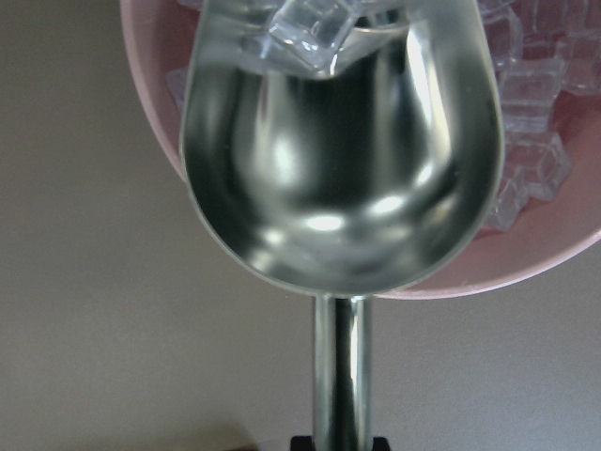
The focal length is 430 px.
Judging by eye, the point at (93, 209) is 25.8 centimeters from the camera.
The distance from the camera to the point at (55, 120) is 24.8 centimeters.
Comparing how far the point at (2, 307) and the point at (433, 263) are from the camera, the nearer is the point at (433, 263).
Along the camera's viewing axis, the point at (243, 293) is 26.5 centimeters out.
In this photo, of the point at (183, 85) and the point at (39, 67), the more distant one is the point at (39, 67).
The point at (2, 307) and the point at (243, 293) are 15.6 centimeters apart.
